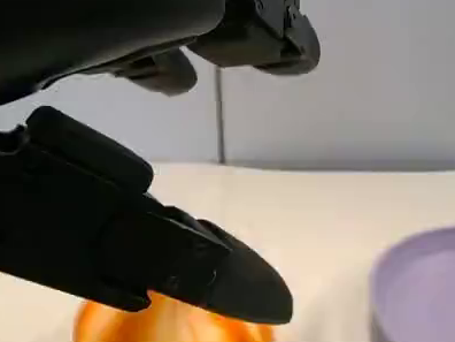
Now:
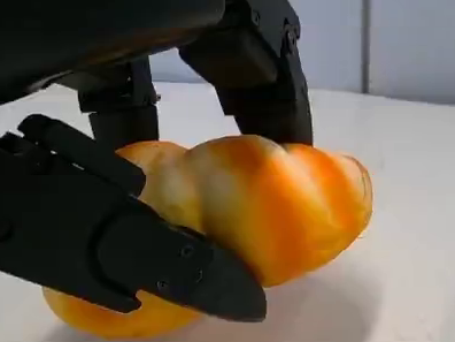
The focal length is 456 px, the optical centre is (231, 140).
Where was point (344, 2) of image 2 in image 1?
[203, 96]
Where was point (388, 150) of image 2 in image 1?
[249, 210]
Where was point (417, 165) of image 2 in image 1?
[271, 220]
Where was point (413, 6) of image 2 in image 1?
[254, 100]
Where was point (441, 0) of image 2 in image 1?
[273, 97]
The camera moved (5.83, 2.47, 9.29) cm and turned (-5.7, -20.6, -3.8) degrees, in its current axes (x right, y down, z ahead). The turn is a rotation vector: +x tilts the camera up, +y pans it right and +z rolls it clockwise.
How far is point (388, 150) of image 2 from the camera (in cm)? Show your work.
Match in image 1: (249, 210)
Lens distortion: small
Without the rotation = (249, 210) rotated by (5.7, 20.6, 3.8) degrees = (418, 174)
Shift in x = 418 - 388 = 30 px
Pixels from centre = 418 - 231 = 187 px
Depth = (focal length · move right - pixels from centre · move ahead) / shift = (456 · 5.83 - 187 · 9.29) / 30 = (2658.48 - 1737.23) / 30 = 921.25 / 30 = 30.7 cm
